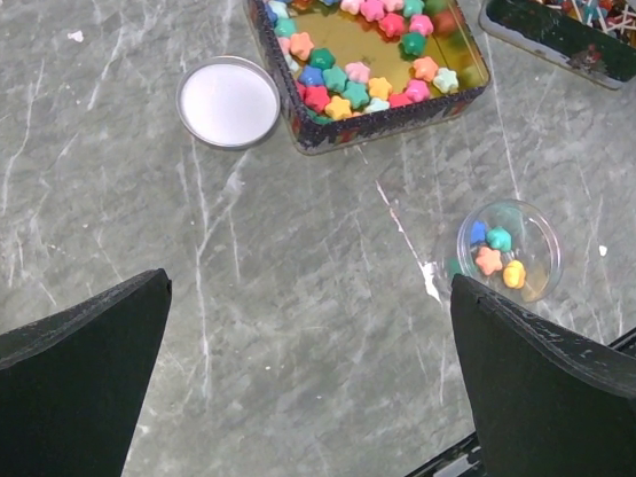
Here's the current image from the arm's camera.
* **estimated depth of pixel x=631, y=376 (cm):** 7.4
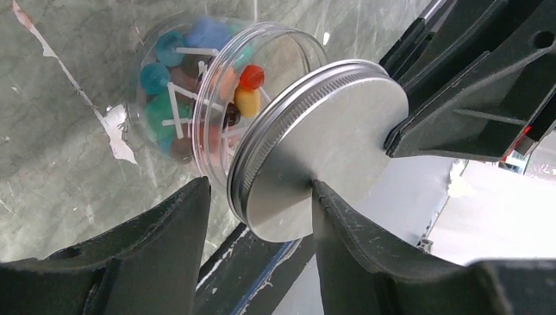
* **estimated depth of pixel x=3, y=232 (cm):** 15.2
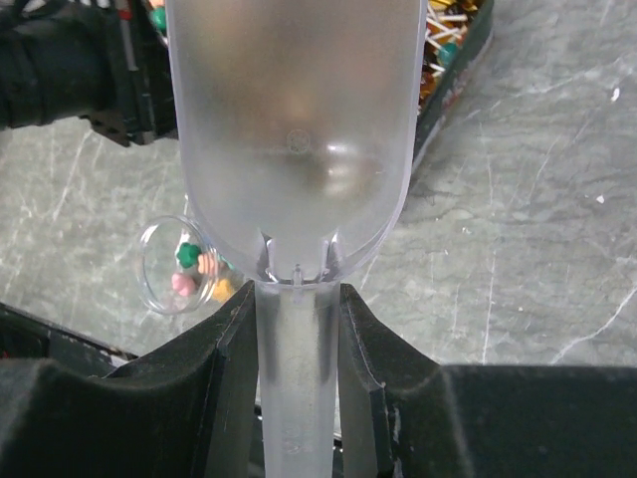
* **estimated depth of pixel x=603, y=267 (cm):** 27.7
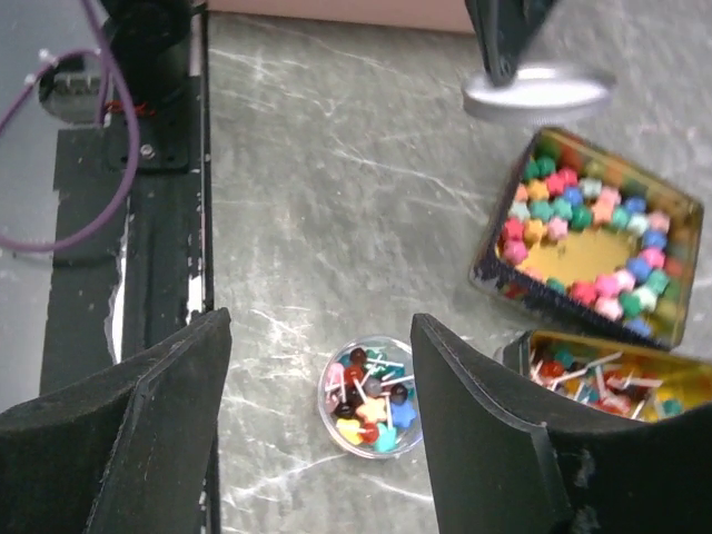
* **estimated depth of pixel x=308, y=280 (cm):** 41.7
